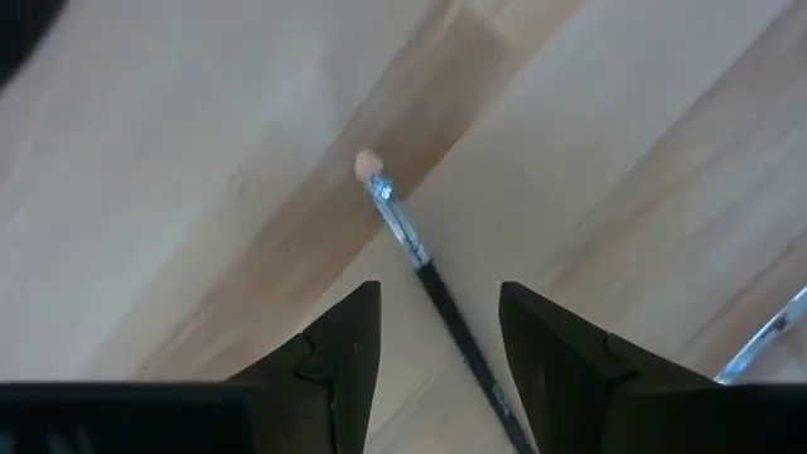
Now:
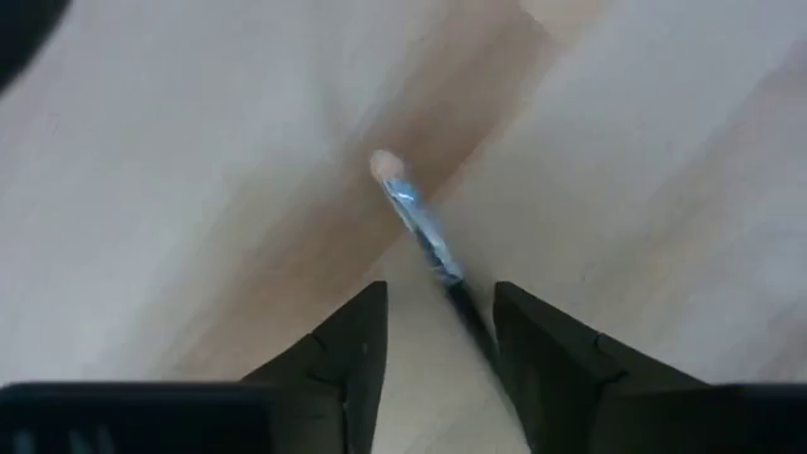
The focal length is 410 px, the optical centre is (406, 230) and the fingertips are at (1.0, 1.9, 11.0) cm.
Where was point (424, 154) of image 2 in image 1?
[403, 152]
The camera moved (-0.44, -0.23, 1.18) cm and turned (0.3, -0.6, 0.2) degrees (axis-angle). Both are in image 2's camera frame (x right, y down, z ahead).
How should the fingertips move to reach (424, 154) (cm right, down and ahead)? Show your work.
Same point in image 1: (403, 152)
Lens distortion: small
Corrected for the turn = (403, 152) rotated by (-0.3, 0.6, -0.2) degrees = (407, 154)
Disparity in x = 407 - 424 = -17 px
Pixels from centre = 407 - 406 = 1 px
Depth = (focal length · move right - pixels from centre · move ahead) / disparity = (410 · (-0.44) - 1 · 1.18) / (-17) = (-180.4 - 1.18) / (-17) = -181.58 / (-17) = 10.7 cm
Right of the camera = (x - centre x) · depth / focal length = (424 - 406) · 10.7 / 410 = 0.5 cm
Down from the camera = (y - centre y) · depth / focal length = (154 - 230) · 10.7 / 410 = -2.0 cm
Offset = (right, down, depth) - fingertips = (0.5, -2.0, 10.7) - (1.0, 1.9, 11.0) = (-0.5, -3.9, -0.3) cm
Between the fingers? no
